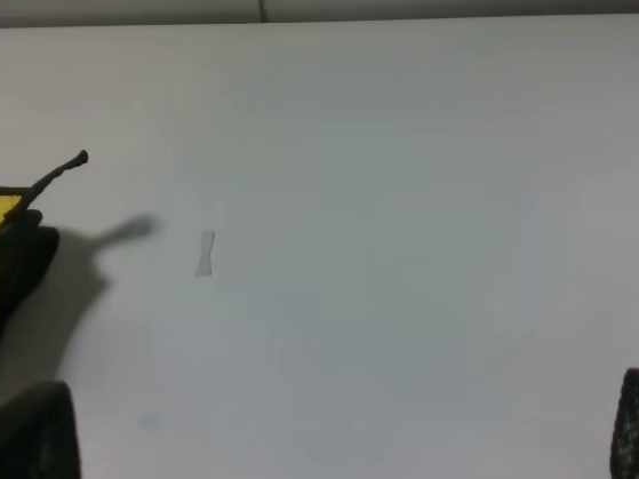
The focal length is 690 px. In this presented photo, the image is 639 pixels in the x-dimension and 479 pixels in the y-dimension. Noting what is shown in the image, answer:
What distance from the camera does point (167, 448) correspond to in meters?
0.374

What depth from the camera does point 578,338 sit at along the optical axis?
1.358 ft

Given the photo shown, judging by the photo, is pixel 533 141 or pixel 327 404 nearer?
pixel 327 404

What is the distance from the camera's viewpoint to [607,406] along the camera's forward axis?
382 millimetres

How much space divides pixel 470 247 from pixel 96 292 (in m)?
0.247

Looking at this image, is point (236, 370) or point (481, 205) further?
point (481, 205)

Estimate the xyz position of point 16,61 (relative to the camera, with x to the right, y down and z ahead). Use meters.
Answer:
(-0.271, -0.160, 0.633)

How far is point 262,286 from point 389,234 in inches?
3.76

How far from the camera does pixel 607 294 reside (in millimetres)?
437

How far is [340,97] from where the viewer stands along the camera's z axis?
0.583 metres

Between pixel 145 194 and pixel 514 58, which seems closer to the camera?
pixel 145 194

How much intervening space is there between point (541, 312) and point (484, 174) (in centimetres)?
12.8

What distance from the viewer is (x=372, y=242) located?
18.56 inches

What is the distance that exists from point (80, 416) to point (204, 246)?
0.138m

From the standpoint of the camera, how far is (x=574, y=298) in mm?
434

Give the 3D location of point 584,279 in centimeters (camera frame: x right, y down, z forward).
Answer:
(16.9, 2.6, 44.5)

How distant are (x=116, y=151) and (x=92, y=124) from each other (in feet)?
0.142

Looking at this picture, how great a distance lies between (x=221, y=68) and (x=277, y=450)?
36.5cm

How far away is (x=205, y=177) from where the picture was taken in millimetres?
522

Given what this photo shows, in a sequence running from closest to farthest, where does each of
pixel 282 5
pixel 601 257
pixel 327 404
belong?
1. pixel 327 404
2. pixel 601 257
3. pixel 282 5

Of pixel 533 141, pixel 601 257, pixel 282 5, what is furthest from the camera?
pixel 282 5

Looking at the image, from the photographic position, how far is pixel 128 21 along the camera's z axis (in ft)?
2.341

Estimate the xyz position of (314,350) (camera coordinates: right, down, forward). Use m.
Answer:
(-0.003, 0.066, 0.413)
